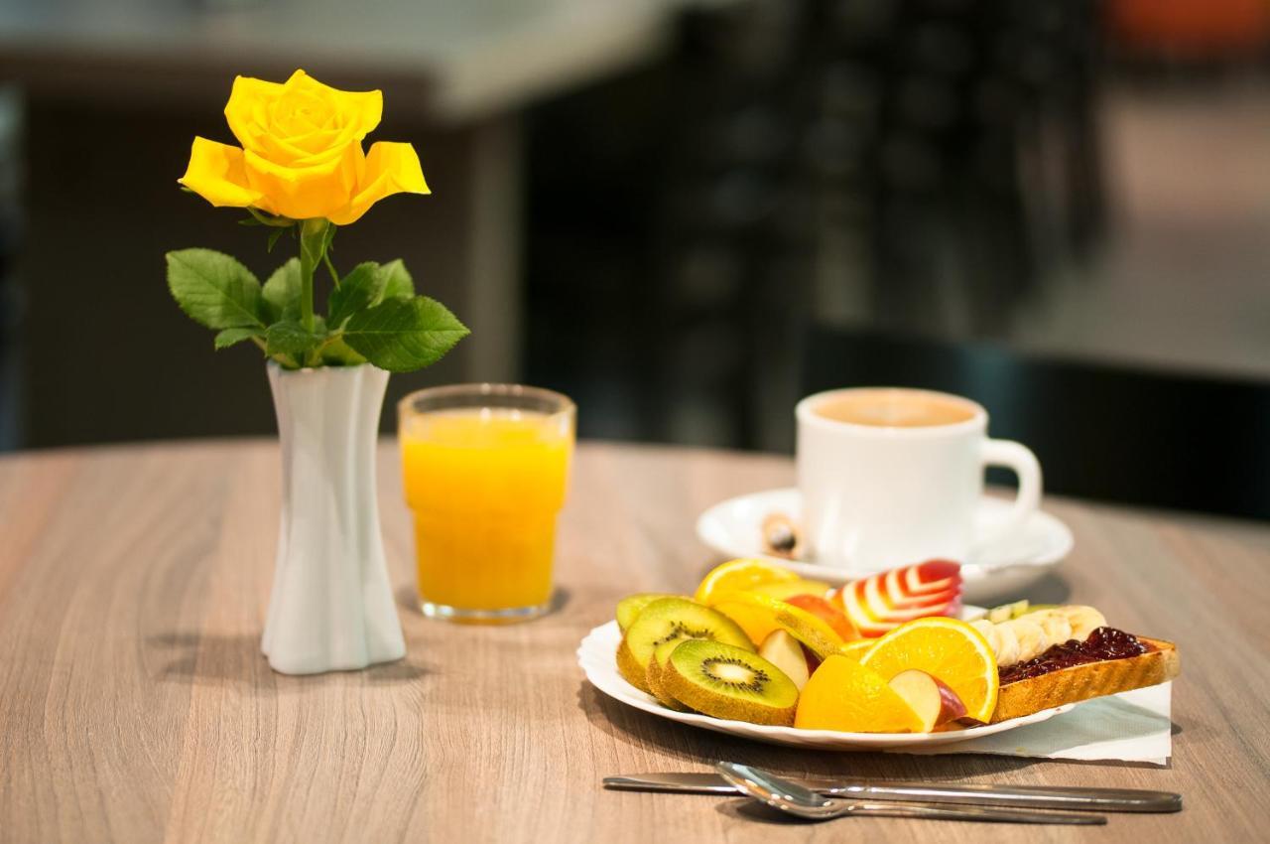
Question: Which is the longer object end to end, the white ceramic vase or the knife?
Answer: the knife

Question: how big is the white saucer lengthwise
Answer: 16.5 cm

Question: Depth of the knife from the viewer?
Answer: 85.0 cm

Question: How long is the spoon in actual size?
Answer: 13.2 cm

